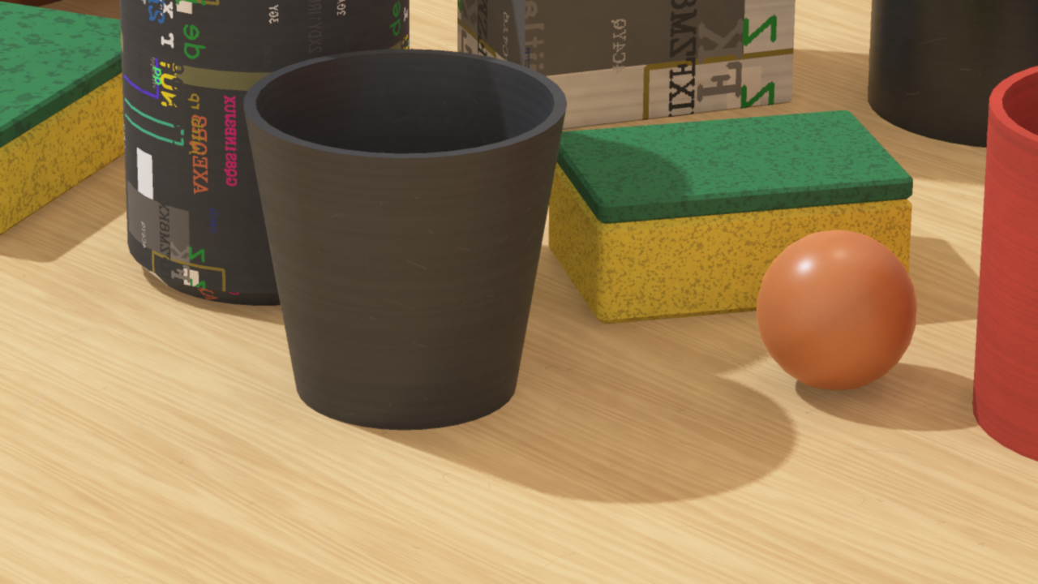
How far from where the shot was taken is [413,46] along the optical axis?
1234mm

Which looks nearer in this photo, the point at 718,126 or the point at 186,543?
the point at 186,543

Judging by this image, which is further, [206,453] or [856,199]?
[856,199]

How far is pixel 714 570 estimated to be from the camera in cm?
89.9

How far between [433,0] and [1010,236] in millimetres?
371

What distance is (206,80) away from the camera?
1013 millimetres

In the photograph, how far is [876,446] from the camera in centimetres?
96.2

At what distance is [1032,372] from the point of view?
3.110ft

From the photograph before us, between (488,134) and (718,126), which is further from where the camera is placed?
(718,126)

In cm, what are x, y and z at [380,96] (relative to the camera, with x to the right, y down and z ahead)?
(-3.5, -4.9, 100.0)

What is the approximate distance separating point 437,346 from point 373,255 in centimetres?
3.0

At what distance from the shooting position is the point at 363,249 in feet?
3.10

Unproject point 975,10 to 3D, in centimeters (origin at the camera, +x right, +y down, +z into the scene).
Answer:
(13.1, -8.1, 114.0)

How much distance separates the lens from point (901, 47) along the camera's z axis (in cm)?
116.1

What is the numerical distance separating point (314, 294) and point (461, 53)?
81mm

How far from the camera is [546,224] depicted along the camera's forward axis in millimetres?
1096

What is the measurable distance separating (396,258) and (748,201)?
0.12m
